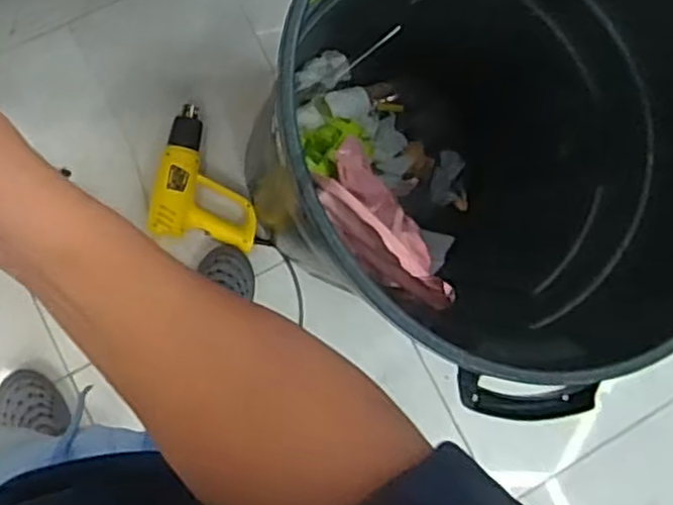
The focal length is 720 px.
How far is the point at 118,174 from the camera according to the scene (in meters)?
1.303

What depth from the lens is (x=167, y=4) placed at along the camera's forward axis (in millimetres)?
1305

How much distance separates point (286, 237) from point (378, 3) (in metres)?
0.443

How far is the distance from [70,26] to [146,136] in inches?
9.99

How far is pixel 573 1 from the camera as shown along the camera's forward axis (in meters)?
1.003

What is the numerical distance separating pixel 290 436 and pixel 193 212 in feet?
3.281

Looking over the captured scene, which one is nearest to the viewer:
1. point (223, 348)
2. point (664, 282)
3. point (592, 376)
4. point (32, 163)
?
point (32, 163)

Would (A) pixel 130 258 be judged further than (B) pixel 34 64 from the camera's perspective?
No

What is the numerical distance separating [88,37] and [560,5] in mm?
823

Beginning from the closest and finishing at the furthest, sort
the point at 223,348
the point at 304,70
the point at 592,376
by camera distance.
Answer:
the point at 223,348 → the point at 592,376 → the point at 304,70

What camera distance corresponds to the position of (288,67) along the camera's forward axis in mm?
678

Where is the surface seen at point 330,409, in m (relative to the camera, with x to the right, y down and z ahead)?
(-0.004, 0.067, 0.329)

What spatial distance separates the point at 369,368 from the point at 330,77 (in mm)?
525

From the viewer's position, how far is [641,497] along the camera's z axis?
5.115ft

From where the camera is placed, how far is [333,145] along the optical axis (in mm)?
1214

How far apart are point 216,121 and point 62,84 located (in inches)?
11.81

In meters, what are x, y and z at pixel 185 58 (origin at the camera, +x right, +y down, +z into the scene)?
(-0.292, -0.374, 1.322)

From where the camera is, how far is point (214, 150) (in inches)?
52.51

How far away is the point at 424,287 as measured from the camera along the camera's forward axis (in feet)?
2.960

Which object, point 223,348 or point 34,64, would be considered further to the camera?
point 34,64

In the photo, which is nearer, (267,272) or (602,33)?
(602,33)

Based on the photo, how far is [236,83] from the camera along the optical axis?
133.3 centimetres

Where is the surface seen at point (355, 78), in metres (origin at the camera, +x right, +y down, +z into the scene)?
(0.036, -0.341, 1.382)
